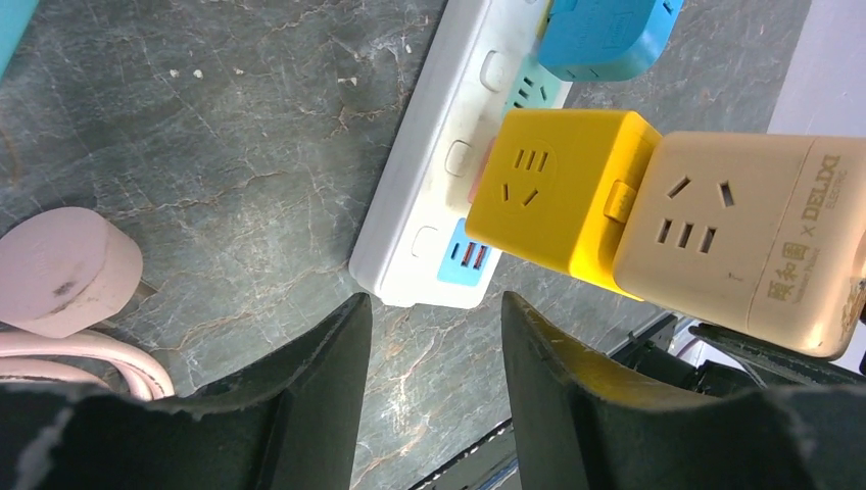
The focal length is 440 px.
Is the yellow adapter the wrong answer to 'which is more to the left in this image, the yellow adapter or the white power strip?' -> Yes.
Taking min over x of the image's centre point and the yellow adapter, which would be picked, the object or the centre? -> The centre.
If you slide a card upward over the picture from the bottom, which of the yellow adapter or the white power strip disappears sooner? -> The white power strip.
